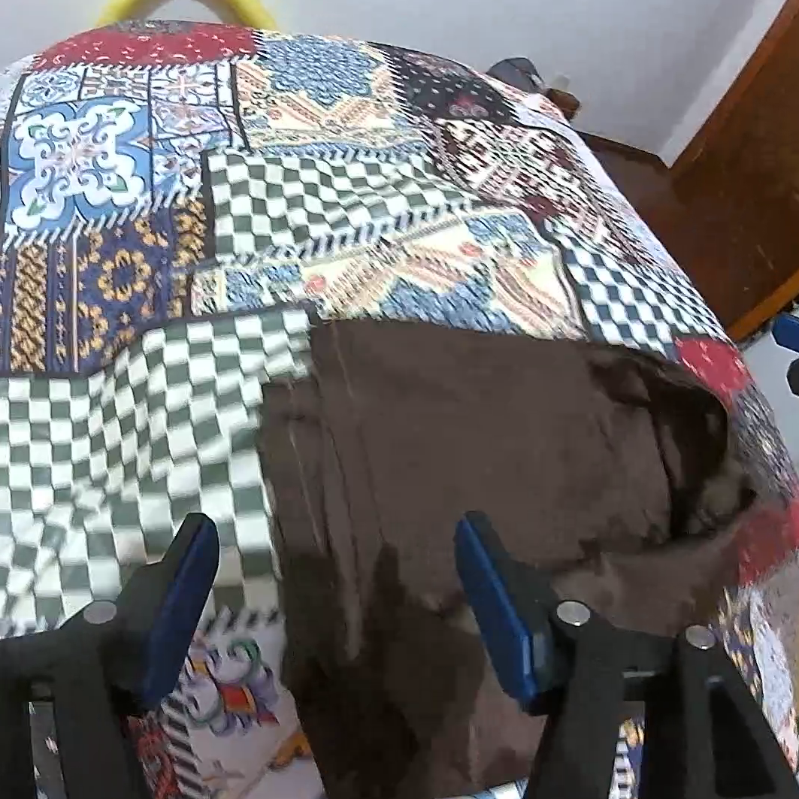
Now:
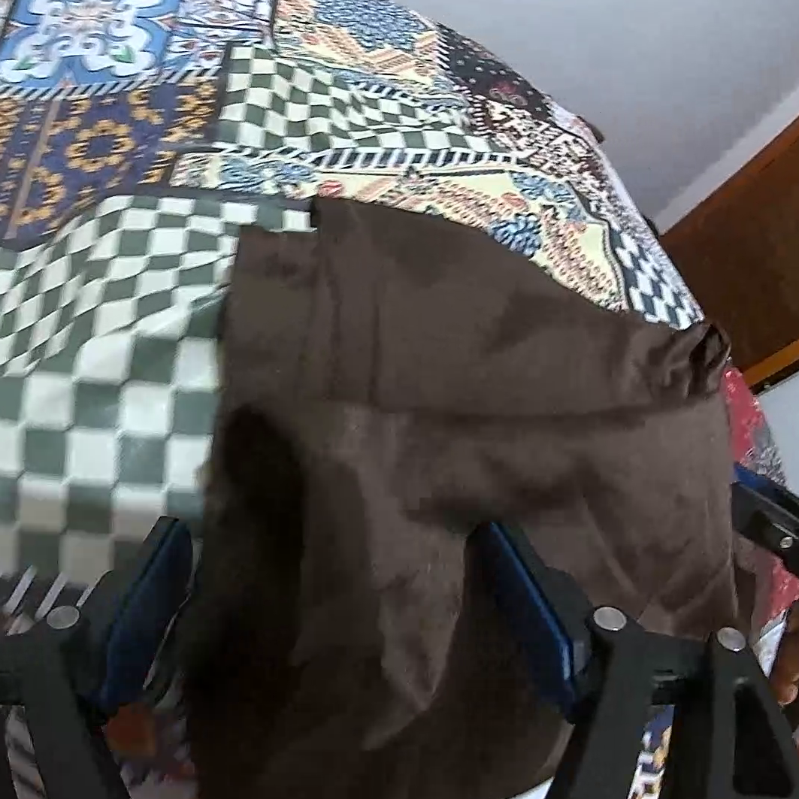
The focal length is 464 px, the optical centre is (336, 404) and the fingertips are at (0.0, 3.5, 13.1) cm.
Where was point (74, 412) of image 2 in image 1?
[172, 516]
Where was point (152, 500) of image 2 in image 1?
[233, 559]
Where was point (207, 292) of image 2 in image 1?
[241, 414]
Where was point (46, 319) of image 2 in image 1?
[128, 440]
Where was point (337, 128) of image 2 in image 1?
[313, 213]
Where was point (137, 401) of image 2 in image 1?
[210, 498]
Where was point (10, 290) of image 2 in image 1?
[90, 414]
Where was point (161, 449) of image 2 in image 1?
[233, 528]
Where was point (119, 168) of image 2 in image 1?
[146, 295]
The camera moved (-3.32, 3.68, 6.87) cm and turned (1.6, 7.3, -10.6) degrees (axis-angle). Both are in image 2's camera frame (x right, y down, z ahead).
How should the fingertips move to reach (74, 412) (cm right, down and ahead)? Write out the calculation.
Match in image 1: (172, 516)
Lens distortion: too large to triangulate
Depth ≈ 11.6 cm
Right of the camera ≈ -7.4 cm
Down from the camera ≈ 0.2 cm
From the fingertips = (right, down, depth) − fingertips = (-7.4, 0.2, 11.6) − (0.0, 3.5, 13.1) = (-7.4, -3.3, -1.5) cm
Between the fingers? no
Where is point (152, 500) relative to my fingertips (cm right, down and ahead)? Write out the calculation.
Match in image 1: (233, 559)
Lens distortion: too large to triangulate
Depth ≈ 11.8 cm
Right of the camera ≈ -5.0 cm
Down from the camera ≈ 2.6 cm
From the fingertips = (right, down, depth) − fingertips = (-5.0, 2.6, 11.8) − (0.0, 3.5, 13.1) = (-5.0, -0.9, -1.3) cm
Between the fingers? no
